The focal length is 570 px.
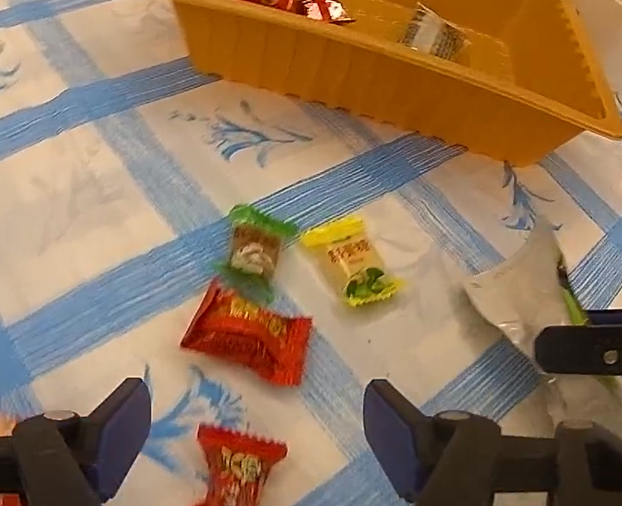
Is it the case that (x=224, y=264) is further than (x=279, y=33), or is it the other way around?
(x=279, y=33)

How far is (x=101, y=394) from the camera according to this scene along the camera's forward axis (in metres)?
0.196

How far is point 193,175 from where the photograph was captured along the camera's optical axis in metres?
0.269

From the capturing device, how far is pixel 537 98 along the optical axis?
26.5 cm

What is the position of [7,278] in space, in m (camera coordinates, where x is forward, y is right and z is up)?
(0.213, -0.126, -0.011)

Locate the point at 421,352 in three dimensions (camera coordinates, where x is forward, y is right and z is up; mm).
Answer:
(240, 48, -42)

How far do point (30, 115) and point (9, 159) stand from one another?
3.4 centimetres

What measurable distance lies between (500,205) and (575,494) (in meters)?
0.254

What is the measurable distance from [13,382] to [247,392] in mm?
90

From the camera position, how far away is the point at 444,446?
0.326 ft

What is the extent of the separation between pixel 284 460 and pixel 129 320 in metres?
0.082

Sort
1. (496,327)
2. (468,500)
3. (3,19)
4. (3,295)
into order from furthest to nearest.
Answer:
(3,19) → (496,327) → (3,295) → (468,500)

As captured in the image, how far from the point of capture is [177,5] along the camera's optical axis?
0.886ft

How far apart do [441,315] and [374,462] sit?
0.079 m

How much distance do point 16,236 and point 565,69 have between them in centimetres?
33.6

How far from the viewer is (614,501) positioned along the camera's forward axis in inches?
2.63

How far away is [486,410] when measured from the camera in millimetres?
229

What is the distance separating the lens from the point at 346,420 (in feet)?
0.700

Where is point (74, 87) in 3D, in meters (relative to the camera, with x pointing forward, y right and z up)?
(0.288, -0.131, 0.093)

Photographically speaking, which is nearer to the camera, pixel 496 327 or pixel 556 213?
pixel 496 327

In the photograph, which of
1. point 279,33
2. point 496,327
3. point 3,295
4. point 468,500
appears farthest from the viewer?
point 279,33

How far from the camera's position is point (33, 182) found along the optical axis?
0.245 metres

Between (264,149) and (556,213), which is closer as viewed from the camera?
(264,149)
